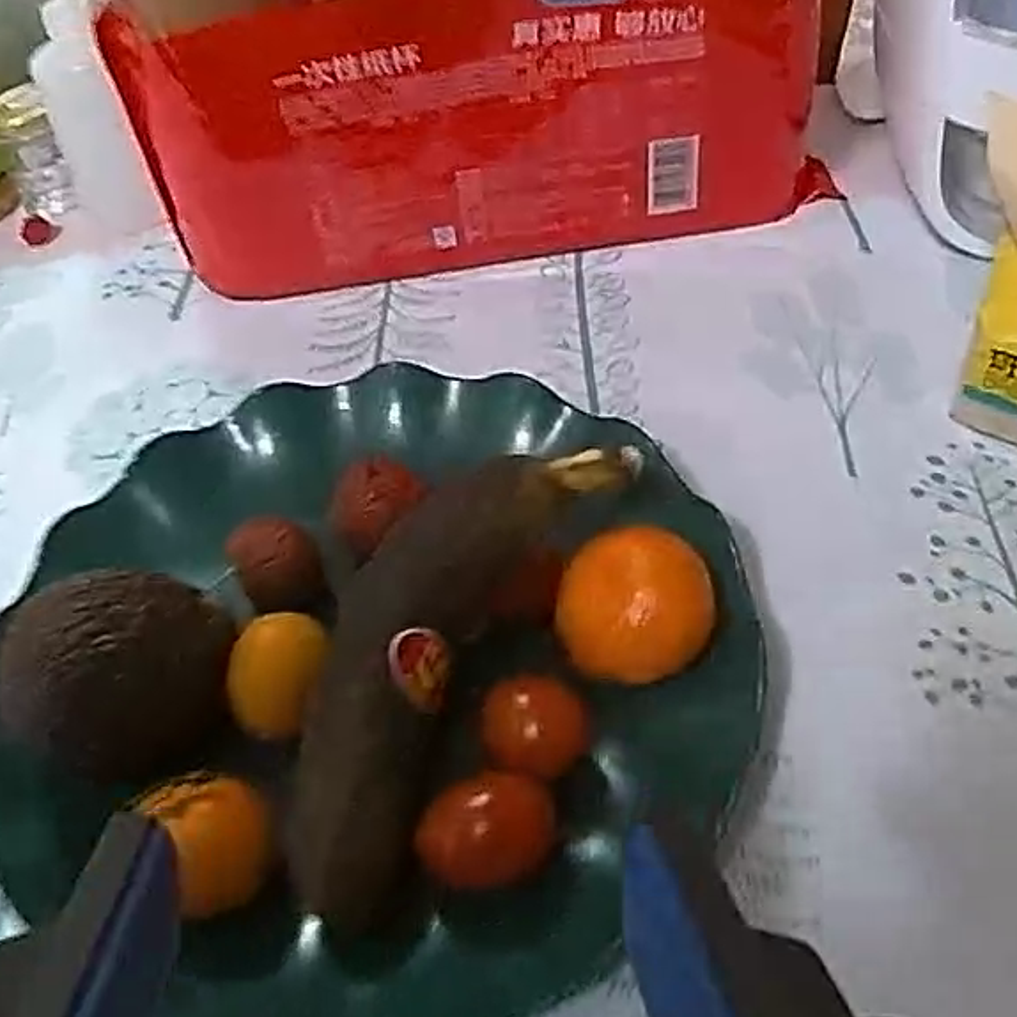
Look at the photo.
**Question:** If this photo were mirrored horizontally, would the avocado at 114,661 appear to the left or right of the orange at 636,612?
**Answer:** right

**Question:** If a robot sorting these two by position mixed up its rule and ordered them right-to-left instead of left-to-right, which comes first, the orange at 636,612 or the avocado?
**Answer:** the orange

